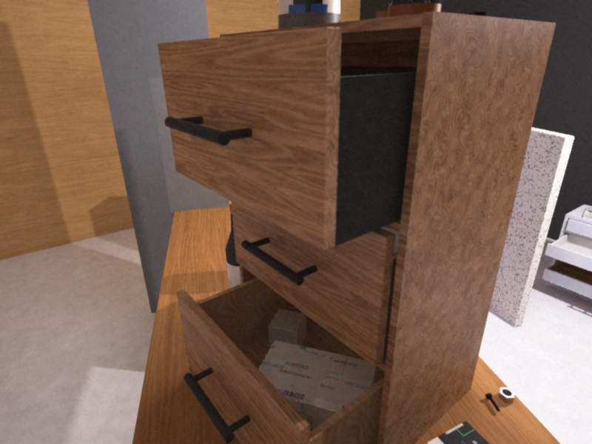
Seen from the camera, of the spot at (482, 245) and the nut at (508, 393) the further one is the nut at (508, 393).
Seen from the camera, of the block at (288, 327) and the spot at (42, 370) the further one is the spot at (42, 370).
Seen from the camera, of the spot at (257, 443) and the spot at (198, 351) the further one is the spot at (198, 351).
